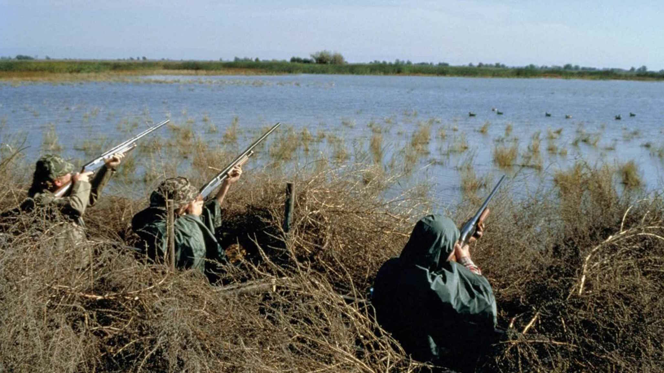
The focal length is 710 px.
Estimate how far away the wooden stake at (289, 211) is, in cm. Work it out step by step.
Edge pixels: (291, 182), (287, 233)
Actual size ~ 38.8 cm
Size in the image = sqrt((291 - 287)**2 + (233 - 182)**2) = 51 px
Depth = focal length * actual size / size in the image = 710 * 38.8 / 51 = 540.2 cm
